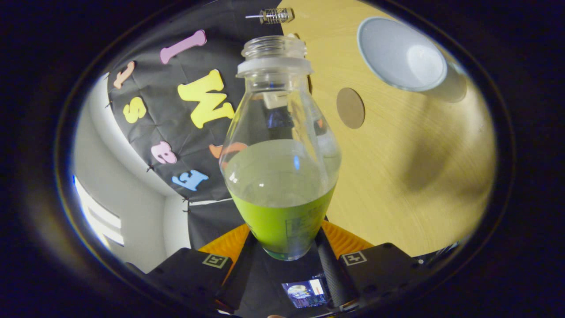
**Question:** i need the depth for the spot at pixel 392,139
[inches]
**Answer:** 6.7

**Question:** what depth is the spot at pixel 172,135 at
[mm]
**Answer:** 719

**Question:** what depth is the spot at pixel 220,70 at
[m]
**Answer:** 0.499

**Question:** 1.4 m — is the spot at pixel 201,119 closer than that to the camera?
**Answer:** Yes

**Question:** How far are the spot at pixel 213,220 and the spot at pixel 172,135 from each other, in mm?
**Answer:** 838

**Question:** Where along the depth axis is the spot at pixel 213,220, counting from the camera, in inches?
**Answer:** 39.5

